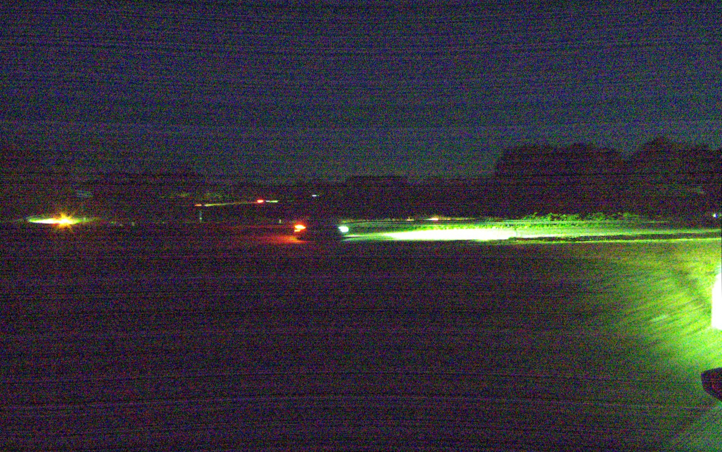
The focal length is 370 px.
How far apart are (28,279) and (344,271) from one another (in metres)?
11.1

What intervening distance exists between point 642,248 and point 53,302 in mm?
29090

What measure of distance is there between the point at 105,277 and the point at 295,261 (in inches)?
293

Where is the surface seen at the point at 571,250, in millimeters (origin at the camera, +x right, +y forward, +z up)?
(12737, 22658, -1258)

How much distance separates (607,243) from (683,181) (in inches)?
2575

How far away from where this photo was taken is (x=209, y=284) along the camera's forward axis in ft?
37.0

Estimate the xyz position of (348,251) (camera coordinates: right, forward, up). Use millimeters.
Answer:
(-897, 22297, -1336)

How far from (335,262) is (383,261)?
7.42ft

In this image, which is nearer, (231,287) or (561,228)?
(231,287)

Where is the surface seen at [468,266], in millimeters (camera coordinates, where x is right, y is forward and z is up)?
(4502, 15855, -1536)

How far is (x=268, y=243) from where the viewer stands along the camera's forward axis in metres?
29.6

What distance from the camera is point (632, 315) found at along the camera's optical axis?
22.2 feet

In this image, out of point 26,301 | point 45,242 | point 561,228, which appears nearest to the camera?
point 26,301

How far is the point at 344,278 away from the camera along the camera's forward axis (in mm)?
11869

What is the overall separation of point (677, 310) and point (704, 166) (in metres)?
94.7

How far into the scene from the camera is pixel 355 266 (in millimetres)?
15420

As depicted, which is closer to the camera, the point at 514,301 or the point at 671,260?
the point at 514,301

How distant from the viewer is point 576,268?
14.6 m

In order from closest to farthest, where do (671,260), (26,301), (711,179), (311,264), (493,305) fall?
1. (493,305)
2. (26,301)
3. (311,264)
4. (671,260)
5. (711,179)

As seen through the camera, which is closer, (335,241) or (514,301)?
(514,301)

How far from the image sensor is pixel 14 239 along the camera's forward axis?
32.3 m

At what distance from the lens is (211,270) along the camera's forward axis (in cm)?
1500

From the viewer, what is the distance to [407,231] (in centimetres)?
3913
